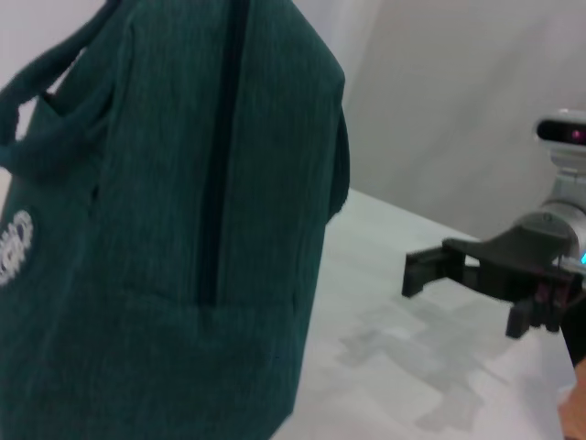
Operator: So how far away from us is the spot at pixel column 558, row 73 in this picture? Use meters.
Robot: 1.512 m.
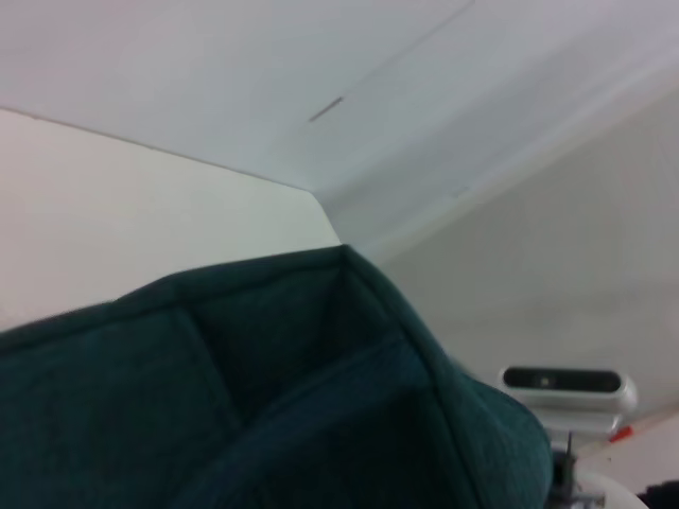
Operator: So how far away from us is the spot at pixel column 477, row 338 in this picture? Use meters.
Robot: 1.651 m.
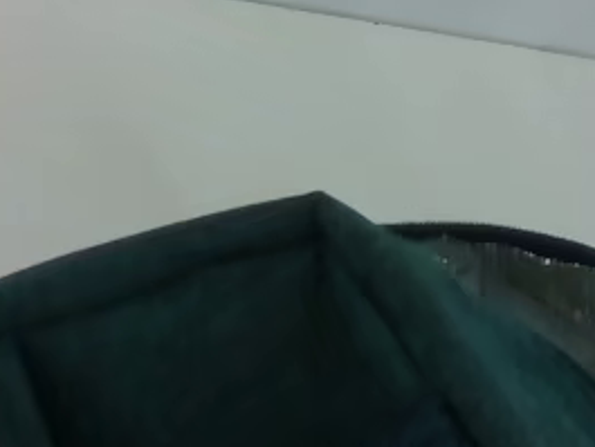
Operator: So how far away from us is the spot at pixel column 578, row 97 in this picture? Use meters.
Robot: 0.807 m.
